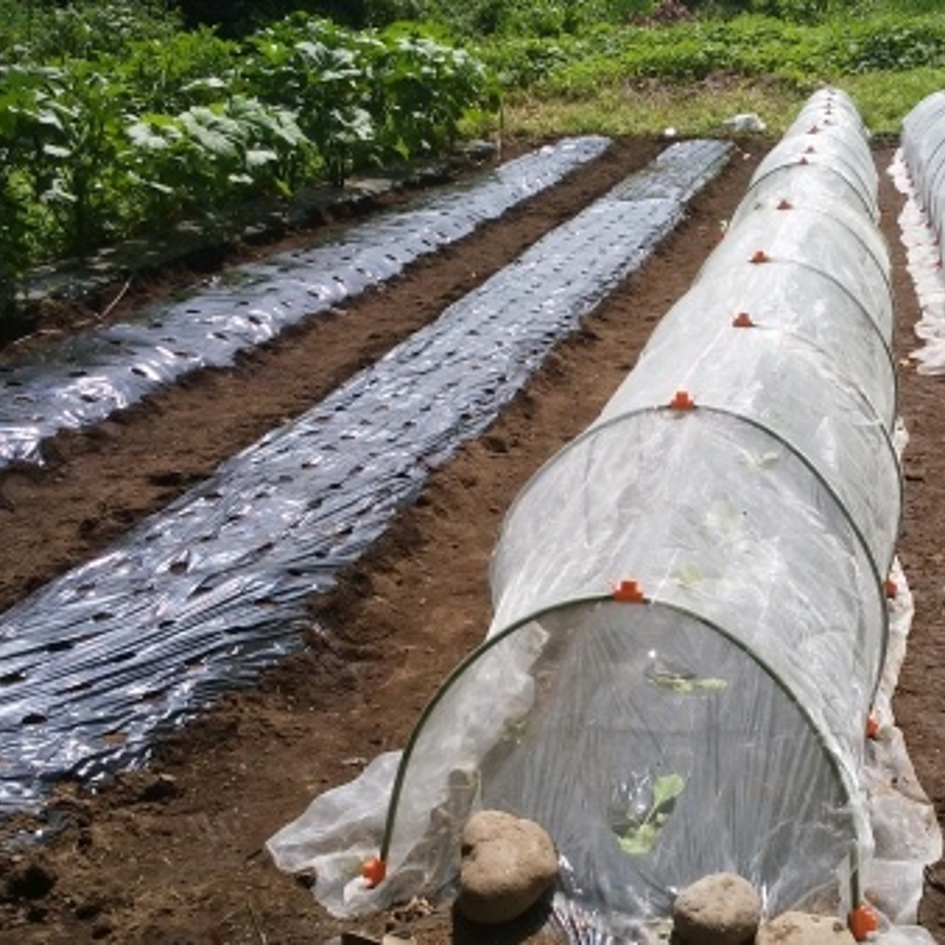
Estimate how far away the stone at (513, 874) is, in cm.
299.8
